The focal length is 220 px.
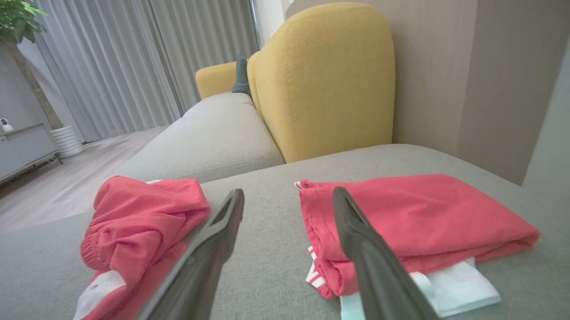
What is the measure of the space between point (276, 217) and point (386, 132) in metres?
0.47

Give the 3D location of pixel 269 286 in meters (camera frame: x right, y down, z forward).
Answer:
(-0.016, 0.104, 0.207)

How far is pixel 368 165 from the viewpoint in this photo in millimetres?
402

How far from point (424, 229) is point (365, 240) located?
17.5 cm

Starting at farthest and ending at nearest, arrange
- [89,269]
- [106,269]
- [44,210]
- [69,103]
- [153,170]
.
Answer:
1. [69,103]
2. [44,210]
3. [153,170]
4. [89,269]
5. [106,269]

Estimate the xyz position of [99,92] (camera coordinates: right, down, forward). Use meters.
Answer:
(-2.734, -1.254, 3.123)

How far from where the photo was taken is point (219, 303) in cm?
19.9

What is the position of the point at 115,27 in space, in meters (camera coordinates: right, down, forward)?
(-2.341, -2.066, 2.883)

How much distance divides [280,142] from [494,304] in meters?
0.60

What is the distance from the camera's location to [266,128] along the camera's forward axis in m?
1.02

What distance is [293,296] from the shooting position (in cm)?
19.6

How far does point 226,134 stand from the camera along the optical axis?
0.81 metres

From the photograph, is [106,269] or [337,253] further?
[106,269]

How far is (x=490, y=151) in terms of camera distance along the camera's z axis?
1.595ft

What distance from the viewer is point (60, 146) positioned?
2617mm

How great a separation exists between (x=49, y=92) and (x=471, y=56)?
171.98 inches

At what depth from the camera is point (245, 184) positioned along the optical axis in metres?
0.40

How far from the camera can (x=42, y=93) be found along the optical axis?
2.52 meters

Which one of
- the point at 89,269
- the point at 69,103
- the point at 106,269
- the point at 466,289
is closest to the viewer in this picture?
the point at 466,289

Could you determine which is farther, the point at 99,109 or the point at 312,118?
the point at 99,109

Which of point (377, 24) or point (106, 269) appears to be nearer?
point (106, 269)

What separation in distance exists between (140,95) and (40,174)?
1671 mm

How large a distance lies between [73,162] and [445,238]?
135.60 inches
